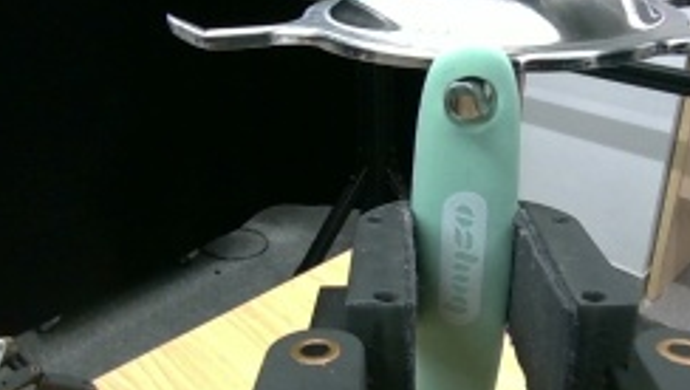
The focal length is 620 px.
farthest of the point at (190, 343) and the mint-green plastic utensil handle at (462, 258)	the point at (190, 343)
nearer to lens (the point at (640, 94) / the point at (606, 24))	the point at (606, 24)
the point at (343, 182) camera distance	2.19m
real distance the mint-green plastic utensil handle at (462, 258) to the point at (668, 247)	1.66m
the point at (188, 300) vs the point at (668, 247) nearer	the point at (668, 247)
